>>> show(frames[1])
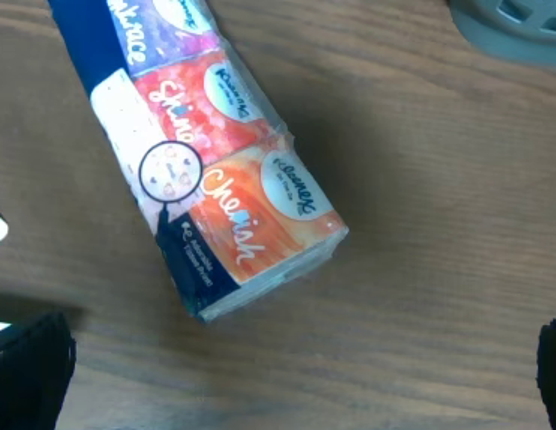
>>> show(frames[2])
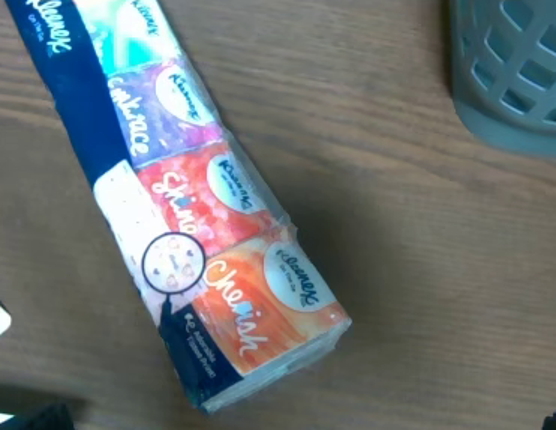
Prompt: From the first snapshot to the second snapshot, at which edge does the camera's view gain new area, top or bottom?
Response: Top

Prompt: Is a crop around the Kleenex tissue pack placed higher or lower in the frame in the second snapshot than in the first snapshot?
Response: Lower

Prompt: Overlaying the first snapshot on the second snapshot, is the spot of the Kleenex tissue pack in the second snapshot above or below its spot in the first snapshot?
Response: Below

